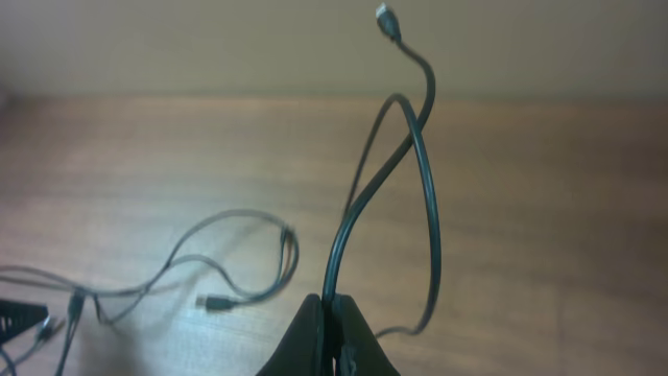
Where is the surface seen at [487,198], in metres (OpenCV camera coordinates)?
(0.198, 0.015, 0.426)

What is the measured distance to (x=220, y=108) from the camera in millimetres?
629

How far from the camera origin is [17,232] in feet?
1.75

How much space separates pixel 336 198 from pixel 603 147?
0.36 m

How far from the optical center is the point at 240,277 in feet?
1.38

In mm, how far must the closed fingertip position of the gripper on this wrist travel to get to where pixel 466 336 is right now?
305

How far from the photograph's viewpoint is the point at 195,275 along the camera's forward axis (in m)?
0.43

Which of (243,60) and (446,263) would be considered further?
(243,60)

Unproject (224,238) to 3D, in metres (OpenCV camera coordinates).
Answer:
(-0.144, 0.070, 0.459)

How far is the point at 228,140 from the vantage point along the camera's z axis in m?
0.57

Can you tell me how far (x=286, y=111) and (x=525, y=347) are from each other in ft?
1.55

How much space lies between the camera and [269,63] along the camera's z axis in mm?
574

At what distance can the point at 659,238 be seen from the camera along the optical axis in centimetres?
36.3

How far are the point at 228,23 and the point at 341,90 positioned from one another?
0.21 metres

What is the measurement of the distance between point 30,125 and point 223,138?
471 mm

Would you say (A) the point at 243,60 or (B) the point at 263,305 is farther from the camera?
(A) the point at 243,60

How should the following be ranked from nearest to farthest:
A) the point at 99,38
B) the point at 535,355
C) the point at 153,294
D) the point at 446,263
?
1. the point at 535,355
2. the point at 446,263
3. the point at 153,294
4. the point at 99,38

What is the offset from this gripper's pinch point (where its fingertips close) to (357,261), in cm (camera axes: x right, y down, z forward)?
(3.2, 5.5, 31.3)

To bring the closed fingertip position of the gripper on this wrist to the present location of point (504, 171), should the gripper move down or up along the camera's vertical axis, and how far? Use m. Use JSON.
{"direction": "up", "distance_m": 0.055}

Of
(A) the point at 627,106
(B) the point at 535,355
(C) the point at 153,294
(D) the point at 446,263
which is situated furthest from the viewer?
(A) the point at 627,106

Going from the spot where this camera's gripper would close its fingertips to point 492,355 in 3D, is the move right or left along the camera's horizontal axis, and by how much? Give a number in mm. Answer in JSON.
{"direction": "right", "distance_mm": 157}

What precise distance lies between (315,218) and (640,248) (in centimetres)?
36.6

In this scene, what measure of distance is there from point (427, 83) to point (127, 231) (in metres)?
0.51

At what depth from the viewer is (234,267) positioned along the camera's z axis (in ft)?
1.41

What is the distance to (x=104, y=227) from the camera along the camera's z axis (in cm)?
50.8

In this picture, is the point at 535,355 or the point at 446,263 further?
the point at 446,263

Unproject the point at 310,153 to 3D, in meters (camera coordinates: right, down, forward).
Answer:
(-0.031, -0.052, 0.523)
